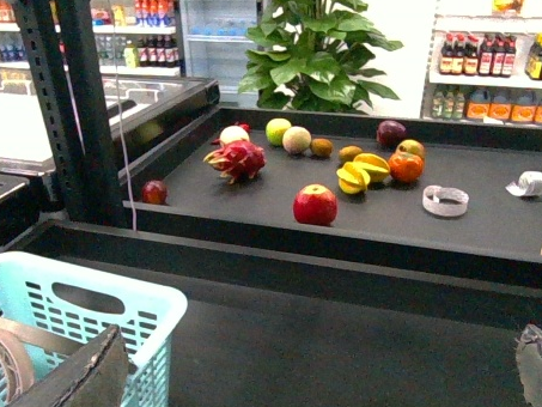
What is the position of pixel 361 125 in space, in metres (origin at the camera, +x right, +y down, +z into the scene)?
(0.277, -0.238, 1.467)

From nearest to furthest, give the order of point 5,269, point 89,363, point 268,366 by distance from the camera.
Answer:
1. point 89,363
2. point 5,269
3. point 268,366

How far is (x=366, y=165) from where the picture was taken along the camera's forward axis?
1.164m

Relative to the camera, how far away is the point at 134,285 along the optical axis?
0.515m

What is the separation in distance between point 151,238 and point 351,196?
0.489m

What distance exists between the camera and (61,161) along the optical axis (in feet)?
2.851

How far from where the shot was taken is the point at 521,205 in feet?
3.487

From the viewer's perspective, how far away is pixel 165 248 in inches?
32.92

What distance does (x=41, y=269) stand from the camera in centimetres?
54.2

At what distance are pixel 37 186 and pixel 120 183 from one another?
156 mm

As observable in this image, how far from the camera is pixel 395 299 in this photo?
751mm

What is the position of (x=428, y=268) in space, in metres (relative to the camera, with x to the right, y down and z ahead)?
(0.274, 0.114, 0.822)

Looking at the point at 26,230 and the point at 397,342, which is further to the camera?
the point at 26,230

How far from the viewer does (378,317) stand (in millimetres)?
740

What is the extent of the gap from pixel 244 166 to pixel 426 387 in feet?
2.325

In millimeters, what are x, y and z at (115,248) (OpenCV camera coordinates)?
(-283, 82, 863)

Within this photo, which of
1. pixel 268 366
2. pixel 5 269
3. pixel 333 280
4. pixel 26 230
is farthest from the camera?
pixel 26 230

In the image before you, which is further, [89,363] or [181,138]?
[181,138]

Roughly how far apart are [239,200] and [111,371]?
1.020 m

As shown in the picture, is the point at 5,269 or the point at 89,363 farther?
the point at 5,269

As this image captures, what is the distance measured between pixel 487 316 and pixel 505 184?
54.8 centimetres

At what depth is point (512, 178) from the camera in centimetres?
118.6

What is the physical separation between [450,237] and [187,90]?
93.5 centimetres
